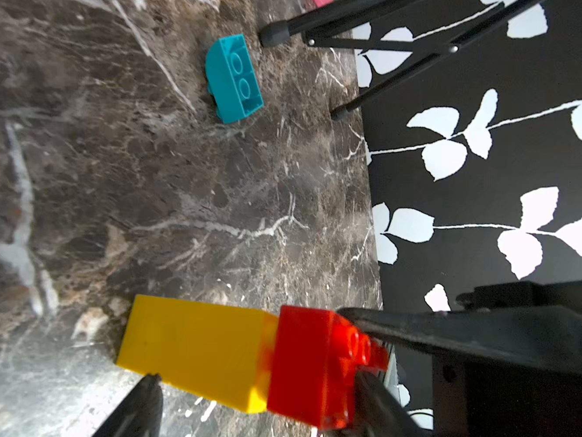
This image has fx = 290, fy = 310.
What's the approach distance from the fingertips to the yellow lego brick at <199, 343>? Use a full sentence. The gripper's remaining advance to be level with the yellow lego brick at <199, 343> is 2.0cm.
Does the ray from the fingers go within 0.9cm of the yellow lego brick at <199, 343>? no
